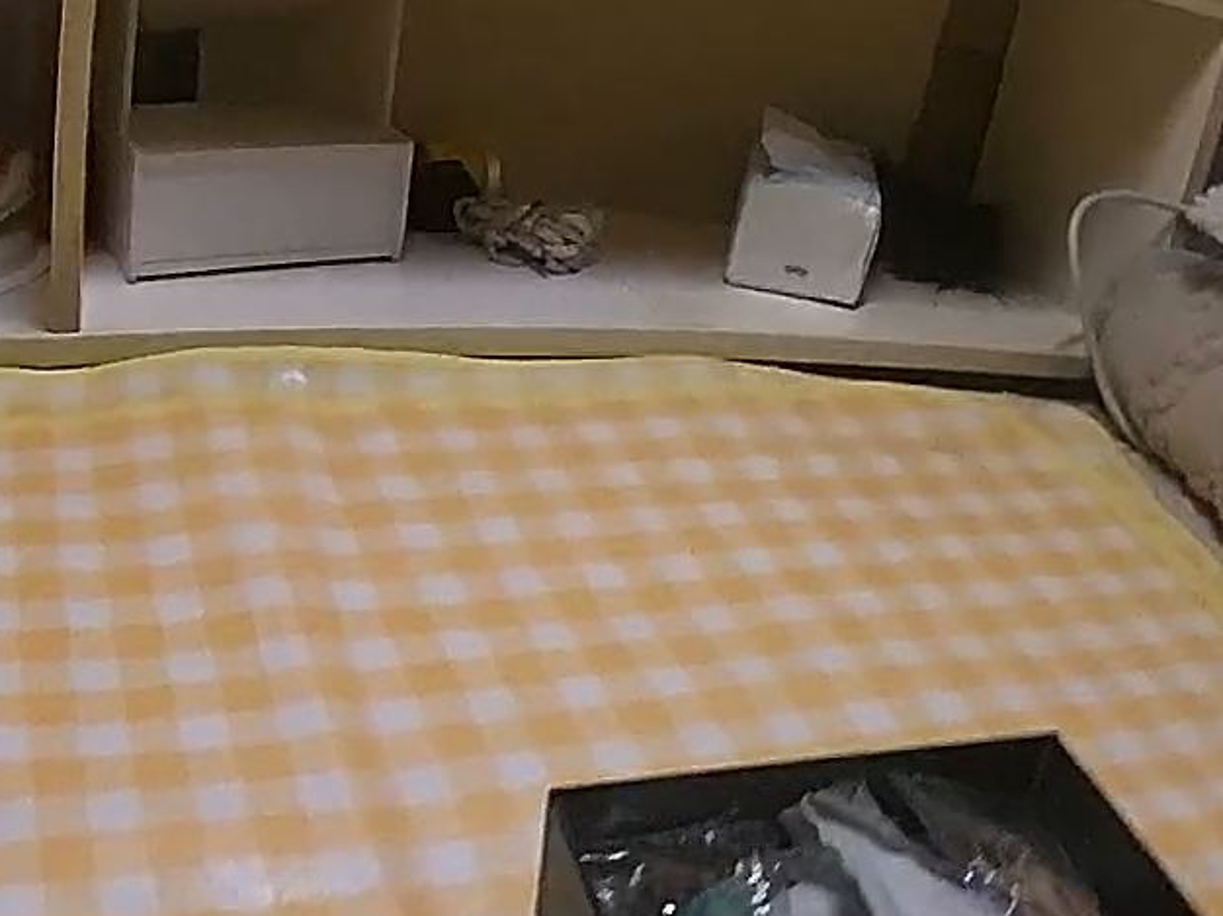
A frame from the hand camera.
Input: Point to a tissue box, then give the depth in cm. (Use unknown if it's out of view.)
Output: (809, 213), 90.3 cm
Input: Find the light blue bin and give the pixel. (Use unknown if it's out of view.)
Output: unknown
